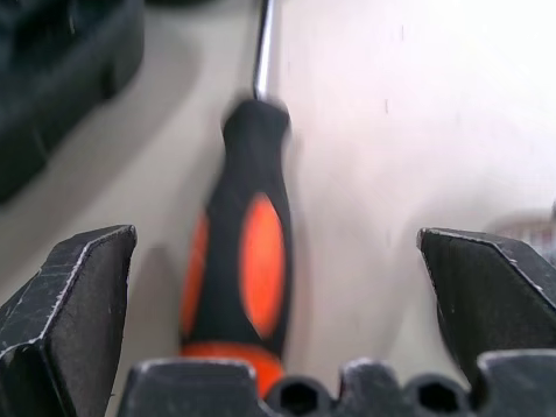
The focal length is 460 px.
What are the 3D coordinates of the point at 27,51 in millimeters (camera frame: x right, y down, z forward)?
(-77, -48, 138)

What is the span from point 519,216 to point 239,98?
9.4 cm

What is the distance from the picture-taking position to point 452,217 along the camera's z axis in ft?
0.472

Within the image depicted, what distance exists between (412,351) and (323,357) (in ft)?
0.077

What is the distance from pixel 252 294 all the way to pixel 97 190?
2.14 inches

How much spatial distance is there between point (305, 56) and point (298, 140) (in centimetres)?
4.1

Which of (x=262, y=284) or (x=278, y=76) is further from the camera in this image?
(x=278, y=76)

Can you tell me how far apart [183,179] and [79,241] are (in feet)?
0.173

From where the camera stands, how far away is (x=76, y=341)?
0.208ft

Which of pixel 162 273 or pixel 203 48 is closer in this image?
pixel 162 273

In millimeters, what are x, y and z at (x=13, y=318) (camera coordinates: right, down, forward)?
(-36, 15, 59)

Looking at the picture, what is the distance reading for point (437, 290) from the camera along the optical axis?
0.331ft

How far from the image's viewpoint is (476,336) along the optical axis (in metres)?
0.084

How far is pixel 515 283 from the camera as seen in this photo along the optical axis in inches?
2.88

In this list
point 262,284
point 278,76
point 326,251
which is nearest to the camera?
point 262,284

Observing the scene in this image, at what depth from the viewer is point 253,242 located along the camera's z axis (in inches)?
4.21

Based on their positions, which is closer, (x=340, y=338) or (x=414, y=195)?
(x=340, y=338)

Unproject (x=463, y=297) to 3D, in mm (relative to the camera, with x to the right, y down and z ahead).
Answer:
(35, 17, 89)

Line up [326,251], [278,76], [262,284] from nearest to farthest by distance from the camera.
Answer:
[262,284], [326,251], [278,76]

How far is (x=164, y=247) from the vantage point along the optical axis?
119mm

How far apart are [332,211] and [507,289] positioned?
0.068m

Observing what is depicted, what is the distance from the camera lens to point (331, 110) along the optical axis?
16.1 cm

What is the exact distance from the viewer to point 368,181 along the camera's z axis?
14.7 centimetres
